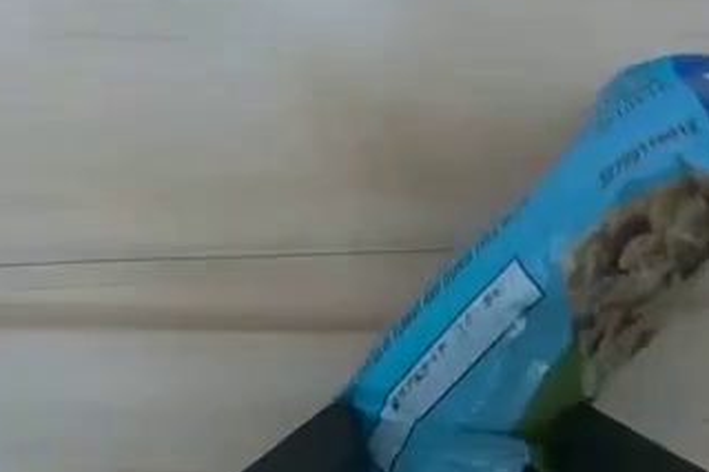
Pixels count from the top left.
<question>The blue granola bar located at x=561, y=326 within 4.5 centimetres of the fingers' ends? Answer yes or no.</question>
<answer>yes</answer>
